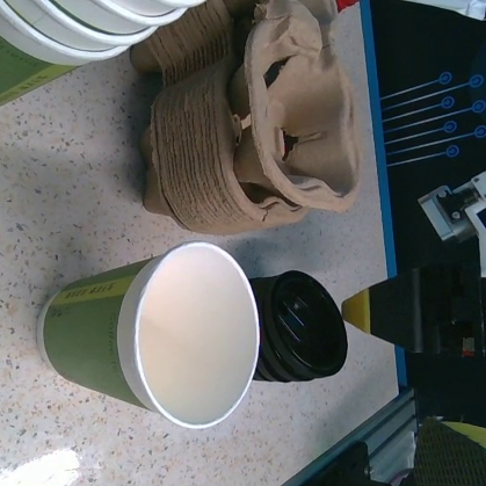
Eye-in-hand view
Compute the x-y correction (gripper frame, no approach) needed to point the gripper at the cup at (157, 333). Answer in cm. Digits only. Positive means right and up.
(-2.5, -8.3)
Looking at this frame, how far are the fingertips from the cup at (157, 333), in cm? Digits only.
18.5
